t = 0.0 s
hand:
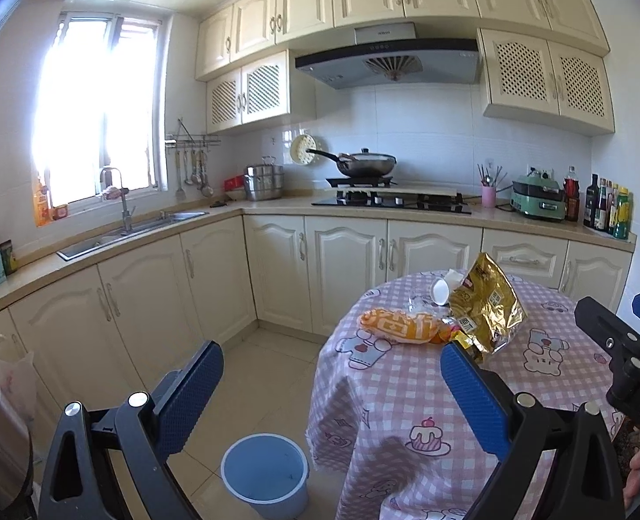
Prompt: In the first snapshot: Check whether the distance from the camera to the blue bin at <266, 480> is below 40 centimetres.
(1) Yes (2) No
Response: 2

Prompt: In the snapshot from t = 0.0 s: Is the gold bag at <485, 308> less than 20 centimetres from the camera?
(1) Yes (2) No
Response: 2

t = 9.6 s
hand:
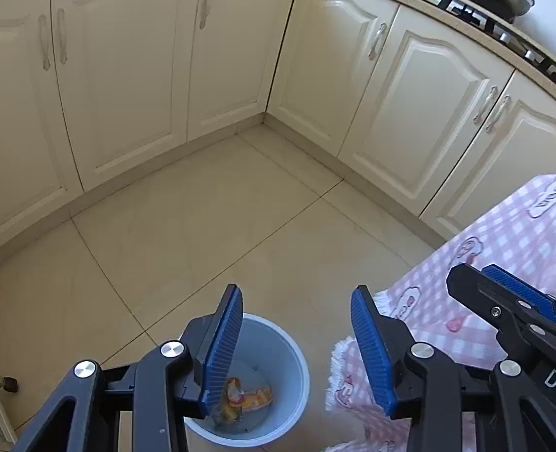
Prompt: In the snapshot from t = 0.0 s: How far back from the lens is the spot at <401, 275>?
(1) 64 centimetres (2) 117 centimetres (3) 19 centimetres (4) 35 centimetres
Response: 2

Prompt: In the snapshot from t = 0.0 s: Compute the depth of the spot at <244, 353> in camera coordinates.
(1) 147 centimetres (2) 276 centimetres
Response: 1

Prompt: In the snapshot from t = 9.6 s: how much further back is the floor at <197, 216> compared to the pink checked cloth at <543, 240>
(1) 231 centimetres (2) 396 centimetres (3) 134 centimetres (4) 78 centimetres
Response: 4

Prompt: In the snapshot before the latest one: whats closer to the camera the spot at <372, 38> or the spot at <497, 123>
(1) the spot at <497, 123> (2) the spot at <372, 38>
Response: 2

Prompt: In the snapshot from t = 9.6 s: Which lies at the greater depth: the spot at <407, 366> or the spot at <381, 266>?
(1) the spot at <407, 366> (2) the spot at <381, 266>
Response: 2

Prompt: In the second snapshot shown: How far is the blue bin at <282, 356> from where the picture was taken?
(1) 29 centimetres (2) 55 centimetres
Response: 2

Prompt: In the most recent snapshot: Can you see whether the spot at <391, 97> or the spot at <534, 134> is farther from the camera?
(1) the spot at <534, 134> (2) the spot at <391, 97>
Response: 2

